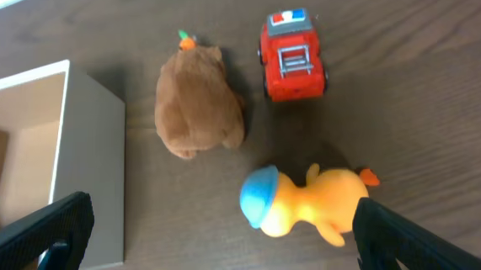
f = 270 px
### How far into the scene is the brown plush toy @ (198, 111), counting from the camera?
239mm

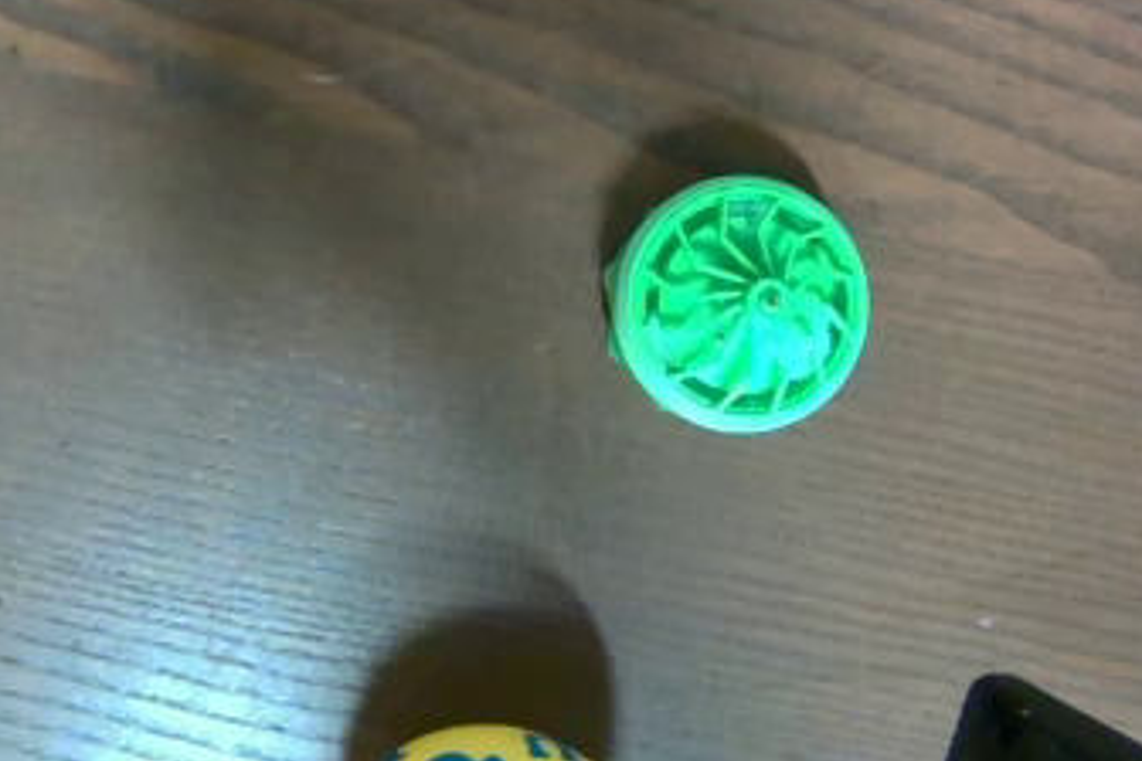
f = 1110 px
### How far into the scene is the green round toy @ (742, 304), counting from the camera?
221mm

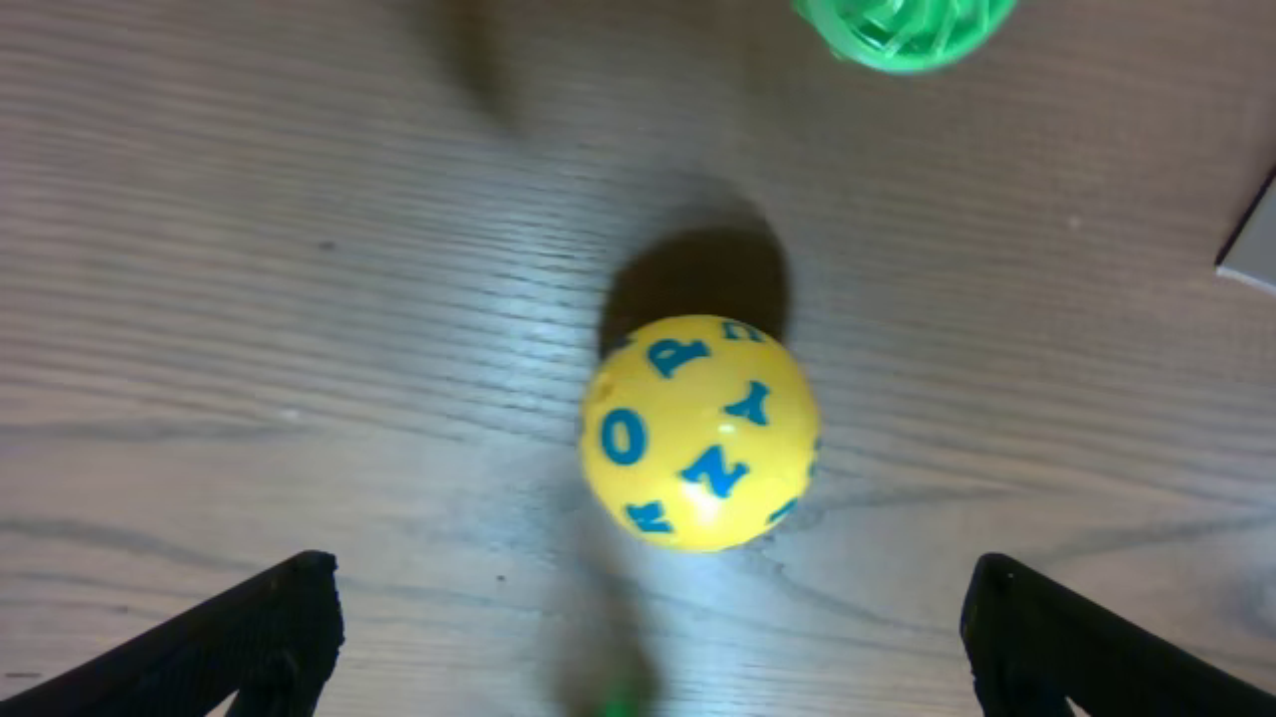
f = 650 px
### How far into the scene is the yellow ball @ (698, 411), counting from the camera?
152mm

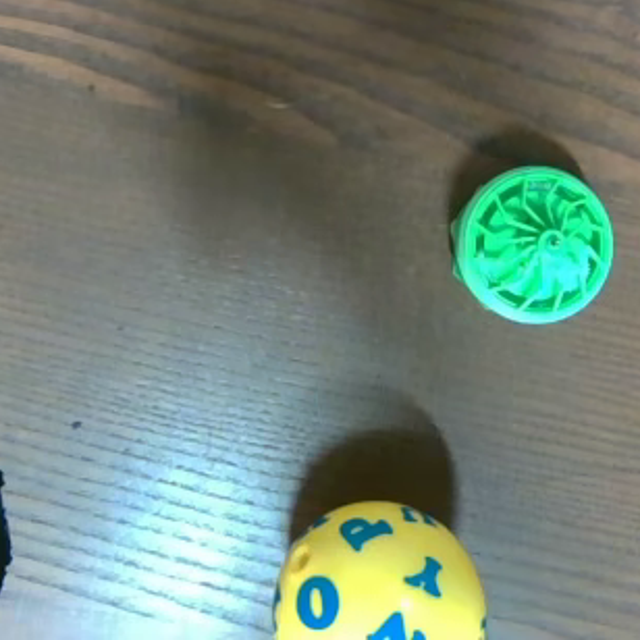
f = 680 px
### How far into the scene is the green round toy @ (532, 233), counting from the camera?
221mm

